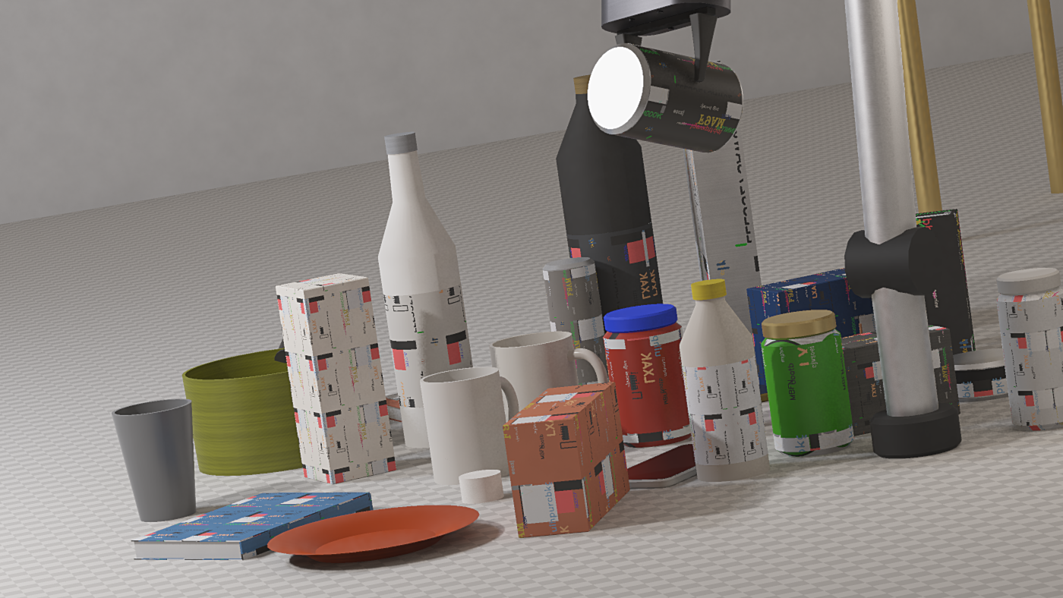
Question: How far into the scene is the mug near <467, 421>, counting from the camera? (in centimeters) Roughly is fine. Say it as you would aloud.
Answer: Three hundred ninety-seven centimetres.

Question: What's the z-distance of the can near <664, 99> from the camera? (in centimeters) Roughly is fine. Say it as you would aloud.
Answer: Three hundred forty-eight centimetres.

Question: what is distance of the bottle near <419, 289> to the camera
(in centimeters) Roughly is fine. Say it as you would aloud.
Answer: Four hundred eighteen centimetres.

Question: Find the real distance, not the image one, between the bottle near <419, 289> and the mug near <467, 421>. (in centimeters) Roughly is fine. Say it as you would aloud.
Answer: Twenty-five centimetres.

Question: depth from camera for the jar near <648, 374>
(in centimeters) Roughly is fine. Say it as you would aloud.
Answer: Four hundred two centimetres.

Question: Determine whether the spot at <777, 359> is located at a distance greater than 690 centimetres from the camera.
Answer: No.

